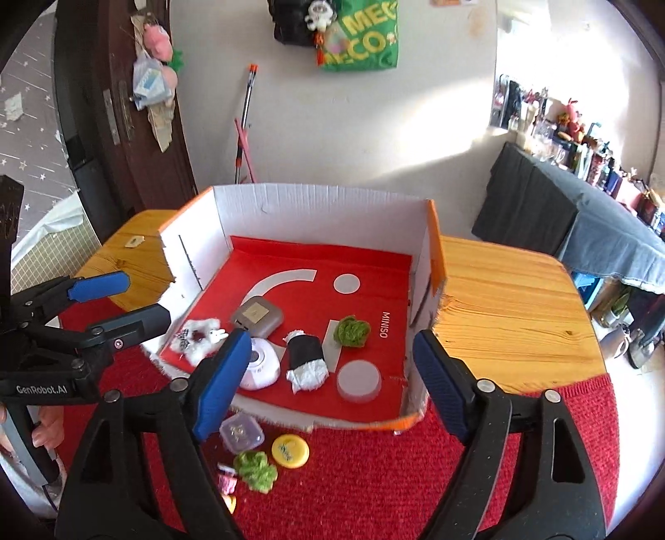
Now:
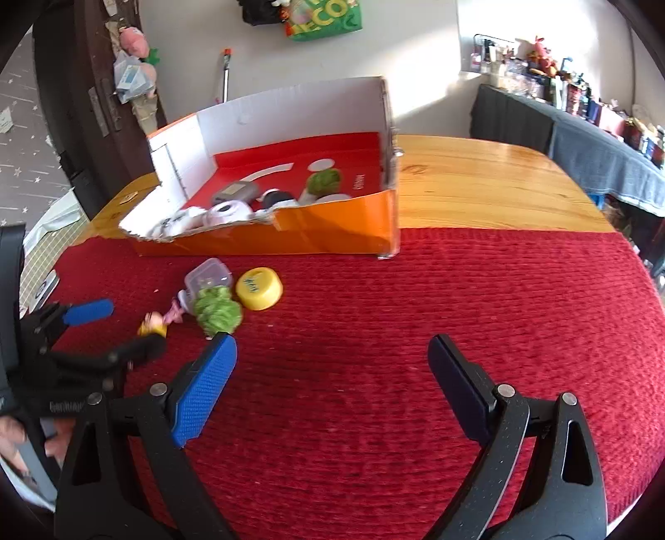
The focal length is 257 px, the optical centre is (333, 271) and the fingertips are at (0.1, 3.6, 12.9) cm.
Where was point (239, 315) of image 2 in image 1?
[275, 476]
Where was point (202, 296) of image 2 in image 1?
[245, 463]
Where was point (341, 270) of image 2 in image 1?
[360, 442]
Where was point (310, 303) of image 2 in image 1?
[333, 469]
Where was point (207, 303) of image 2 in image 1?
[251, 471]
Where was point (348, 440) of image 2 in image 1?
out of view
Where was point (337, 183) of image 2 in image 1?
[364, 337]
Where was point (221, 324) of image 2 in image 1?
[262, 484]
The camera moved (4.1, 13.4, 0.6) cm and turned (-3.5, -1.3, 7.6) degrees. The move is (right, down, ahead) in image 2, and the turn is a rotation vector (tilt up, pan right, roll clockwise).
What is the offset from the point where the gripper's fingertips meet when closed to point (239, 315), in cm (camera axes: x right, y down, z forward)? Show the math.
Same point in image 1: (275, 476)
Lens distortion: too large to triangulate
Estimated depth ≈ 16.2 cm
Right of the camera ≈ -6.3 cm
Down from the camera ≈ 3.0 cm
Offset = (right, down, depth) − fingertips = (-6.3, 3.0, 16.2) − (0.1, 3.6, 12.9) = (-6.4, -0.6, 3.3) cm
Is that point where the fingertips would close? no
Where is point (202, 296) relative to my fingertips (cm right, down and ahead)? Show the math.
Same point in image 1: (245, 463)
Lens distortion: too large to triangulate
Estimated depth ≈ 15.8 cm
Right of the camera ≈ -8.9 cm
Down from the camera ≈ 1.7 cm
Offset = (right, down, depth) − fingertips = (-8.9, 1.7, 15.8) − (0.1, 3.6, 12.9) = (-9.0, -1.9, 2.9) cm
Is that point where the fingertips would close? no
